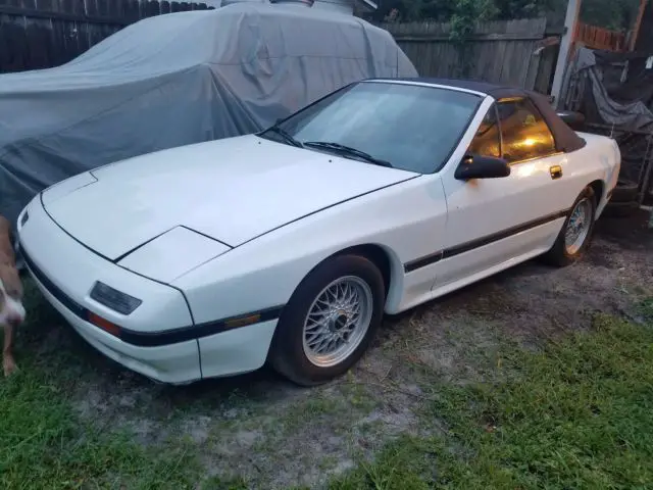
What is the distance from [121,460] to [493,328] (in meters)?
2.45

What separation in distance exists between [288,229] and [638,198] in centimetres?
593

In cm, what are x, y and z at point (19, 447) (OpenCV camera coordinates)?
(-129, 85, 236)

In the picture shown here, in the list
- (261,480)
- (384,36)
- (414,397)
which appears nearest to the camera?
(261,480)

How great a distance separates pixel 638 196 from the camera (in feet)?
22.8

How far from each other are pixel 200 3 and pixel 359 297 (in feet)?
25.0

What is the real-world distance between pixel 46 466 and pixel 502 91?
3.53 m

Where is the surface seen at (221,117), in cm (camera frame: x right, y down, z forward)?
(-93, -113, 500)

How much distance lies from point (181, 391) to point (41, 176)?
2193 millimetres

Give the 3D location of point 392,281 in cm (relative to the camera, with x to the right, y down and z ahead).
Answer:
(38, 21, 322)

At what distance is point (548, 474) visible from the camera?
2.49 meters

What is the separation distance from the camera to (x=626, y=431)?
2.78 m

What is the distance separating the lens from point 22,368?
9.48 feet

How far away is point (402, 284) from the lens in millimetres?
3215

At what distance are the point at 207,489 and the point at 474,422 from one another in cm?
133

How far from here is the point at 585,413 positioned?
9.41ft

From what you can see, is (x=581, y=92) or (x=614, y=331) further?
(x=581, y=92)

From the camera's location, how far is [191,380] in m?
2.51

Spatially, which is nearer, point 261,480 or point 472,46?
point 261,480

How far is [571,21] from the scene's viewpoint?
7535mm

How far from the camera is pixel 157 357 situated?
2.37 meters

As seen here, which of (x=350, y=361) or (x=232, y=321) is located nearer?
(x=232, y=321)

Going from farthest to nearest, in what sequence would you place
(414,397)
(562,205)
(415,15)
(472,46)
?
(415,15), (472,46), (562,205), (414,397)
